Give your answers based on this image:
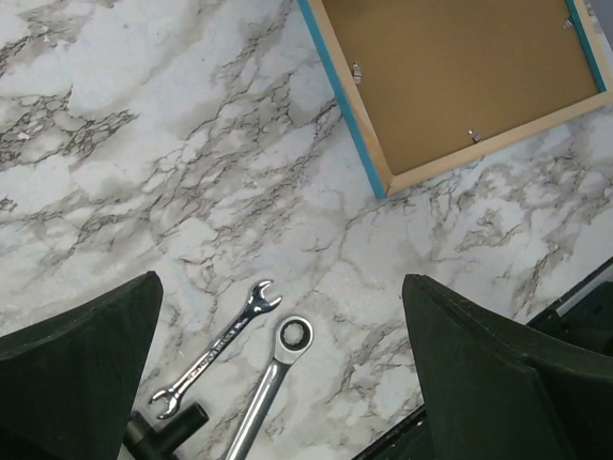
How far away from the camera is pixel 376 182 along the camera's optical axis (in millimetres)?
414

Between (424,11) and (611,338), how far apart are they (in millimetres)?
385

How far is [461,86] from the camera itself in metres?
0.45

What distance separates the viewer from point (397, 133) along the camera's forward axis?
427 mm

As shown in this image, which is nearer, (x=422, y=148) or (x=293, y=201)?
(x=293, y=201)

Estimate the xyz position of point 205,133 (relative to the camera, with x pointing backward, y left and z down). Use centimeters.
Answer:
(-38.4, 9.2, -8.9)

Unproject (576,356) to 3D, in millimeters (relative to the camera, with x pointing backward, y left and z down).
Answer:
(-77, -50, 23)

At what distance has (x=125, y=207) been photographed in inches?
14.17

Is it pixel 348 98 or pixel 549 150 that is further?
pixel 549 150

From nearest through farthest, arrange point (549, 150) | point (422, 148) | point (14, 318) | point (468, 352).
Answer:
point (468, 352)
point (14, 318)
point (422, 148)
point (549, 150)

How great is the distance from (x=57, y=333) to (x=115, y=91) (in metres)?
0.33

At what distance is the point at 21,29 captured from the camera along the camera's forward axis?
1.142 feet

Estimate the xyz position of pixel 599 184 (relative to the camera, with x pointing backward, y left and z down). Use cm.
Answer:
(-50.9, -35.7, -5.5)

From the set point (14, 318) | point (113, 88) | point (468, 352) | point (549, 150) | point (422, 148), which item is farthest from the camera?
point (549, 150)

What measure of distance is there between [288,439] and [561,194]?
1.339 feet

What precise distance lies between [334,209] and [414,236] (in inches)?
3.60

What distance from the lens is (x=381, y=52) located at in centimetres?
42.9

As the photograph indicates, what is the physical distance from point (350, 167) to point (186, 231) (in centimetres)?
17.0

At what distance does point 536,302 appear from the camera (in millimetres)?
471

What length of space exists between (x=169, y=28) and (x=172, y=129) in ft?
0.31

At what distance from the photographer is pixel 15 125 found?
0.34m

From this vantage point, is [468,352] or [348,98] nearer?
[468,352]

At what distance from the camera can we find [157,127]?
0.37 meters
